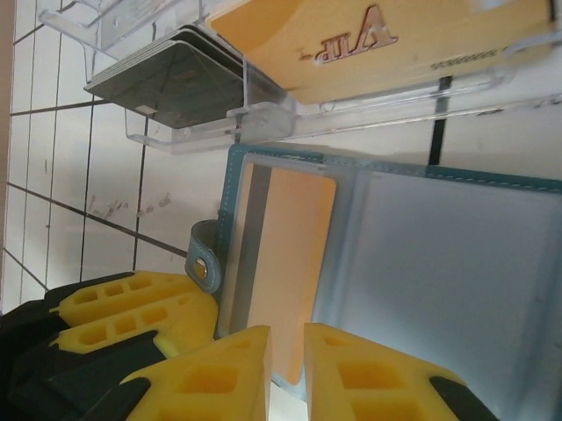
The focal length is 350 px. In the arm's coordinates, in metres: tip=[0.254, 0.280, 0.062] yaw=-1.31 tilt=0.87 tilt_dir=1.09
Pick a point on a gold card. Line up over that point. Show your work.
Gold card: at (327, 50)
Where the gripper would land: (362, 316)
Offset right in the image ≈ 0.004 m
Offset up in the image ≈ 0.088 m
Image right, in the arm's axes = (cos(yaw), sin(yaw)) = (cos(-1.31), sin(-1.31)) = (0.258, -0.966)
Image up, in the arm's axes = (-sin(yaw), cos(yaw)) = (0.966, 0.258)
Move = offset right · image right + offset up · image up = 0.004 · (0.258, -0.966) + 0.088 · (0.966, 0.258) = (0.086, 0.019) m
New position = tip + move = (0.254, 0.280) + (0.086, 0.019) = (0.340, 0.299) m
Distance to move = √(0.086² + 0.019²) = 0.088 m
Lined up already (within 0.02 m)? 0.088 ≥ 0.02, so no
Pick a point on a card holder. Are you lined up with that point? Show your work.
Card holder: at (442, 262)
Where the gripper would land: (362, 316)
Offset right in the image ≈ 0.028 m
Offset up in the image ≈ 0.019 m
Image right, in the arm's axes = (cos(yaw), sin(yaw)) = (cos(-1.31), sin(-1.31)) = (0.258, -0.966)
Image up, in the arm's axes = (-sin(yaw), cos(yaw)) = (0.966, 0.258)
Move = offset right · image right + offset up · image up = 0.028 · (0.258, -0.966) + 0.019 · (0.966, 0.258) = (0.026, -0.022) m
New position = tip + move = (0.254, 0.280) + (0.026, -0.022) = (0.280, 0.258) m
Distance to move = √(0.026² + (-0.022)²) = 0.034 m
Lined up (within 0.02 m)? 0.034 ≥ 0.02, so no
